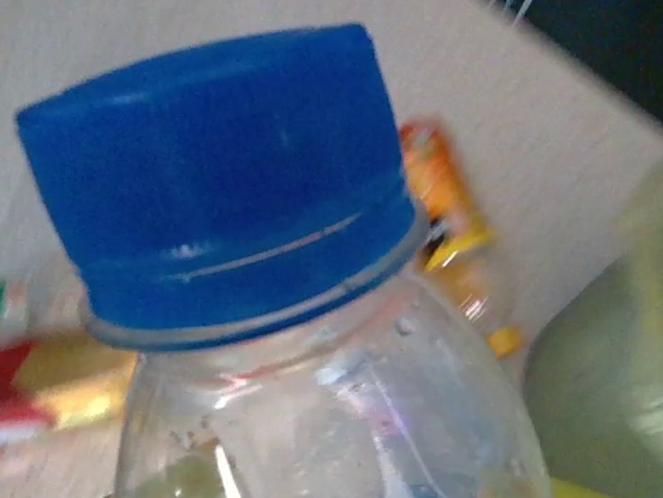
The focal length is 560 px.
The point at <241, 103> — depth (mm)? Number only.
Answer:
77
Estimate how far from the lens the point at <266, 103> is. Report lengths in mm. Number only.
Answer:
78
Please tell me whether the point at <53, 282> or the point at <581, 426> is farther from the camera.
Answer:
point at <53, 282>
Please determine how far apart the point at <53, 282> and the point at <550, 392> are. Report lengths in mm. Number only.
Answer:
375
